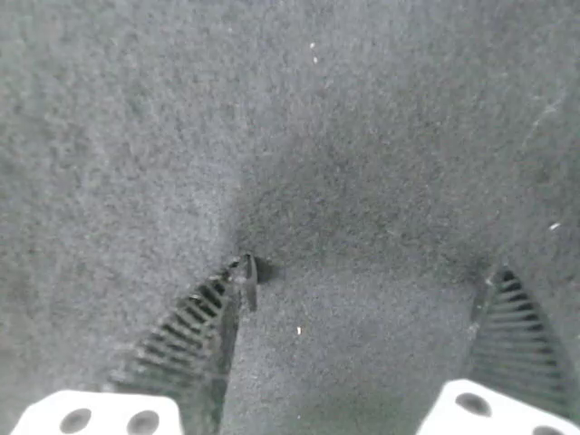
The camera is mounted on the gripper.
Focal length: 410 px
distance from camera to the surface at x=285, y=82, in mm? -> 101
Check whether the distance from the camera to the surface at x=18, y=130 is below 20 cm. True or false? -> true
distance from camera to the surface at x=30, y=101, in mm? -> 102
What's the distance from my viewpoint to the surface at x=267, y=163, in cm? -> 10.9
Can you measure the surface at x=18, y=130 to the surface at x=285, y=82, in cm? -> 6.8
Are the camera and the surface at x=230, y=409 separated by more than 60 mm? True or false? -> true
